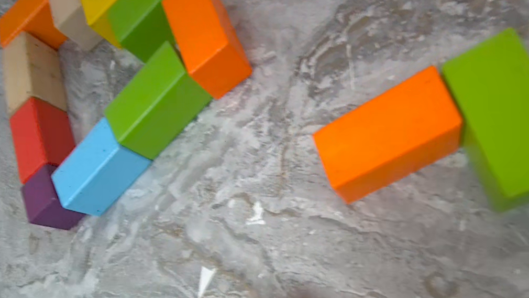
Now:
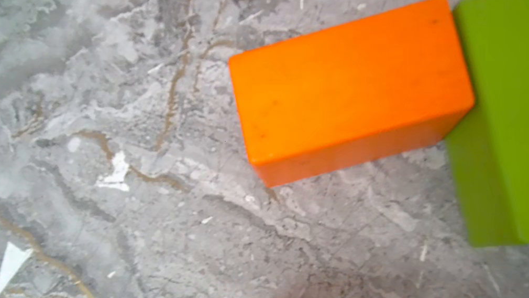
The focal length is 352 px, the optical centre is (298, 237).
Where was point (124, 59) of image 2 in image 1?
[253, 148]
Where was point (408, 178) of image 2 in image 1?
[442, 177]
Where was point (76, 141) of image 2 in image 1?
[232, 201]
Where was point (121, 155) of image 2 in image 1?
[258, 203]
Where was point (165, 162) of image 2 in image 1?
[283, 202]
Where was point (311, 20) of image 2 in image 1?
[360, 95]
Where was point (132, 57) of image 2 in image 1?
[257, 146]
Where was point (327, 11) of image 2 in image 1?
[370, 86]
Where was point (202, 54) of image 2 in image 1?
[297, 133]
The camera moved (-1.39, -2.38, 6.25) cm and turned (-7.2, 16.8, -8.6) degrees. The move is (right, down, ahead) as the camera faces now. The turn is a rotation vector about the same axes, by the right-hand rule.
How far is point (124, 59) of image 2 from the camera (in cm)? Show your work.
Match in image 1: (253, 148)
Lens distortion: small, but non-square pixels can throw off triangulation
Estimated depth ≈ 12.8 cm
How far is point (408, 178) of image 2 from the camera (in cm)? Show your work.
Match in image 1: (442, 177)
Lens distortion: small
Corrected for the turn = (442, 177) rotated by (7.2, -16.8, 8.6) degrees = (344, 150)
Disparity in x = 344 − 408 = -64 px
Pixels from centre = 344 − 298 = 46 px
Depth = (focal length × move right − pixels from centre × move ahead) / disparity = (352 × (-1.39) − 46 × 6.25) / (-64) = (-489.28 − 287.5) / (-64) = -776.78 / (-64) = 12.1 cm
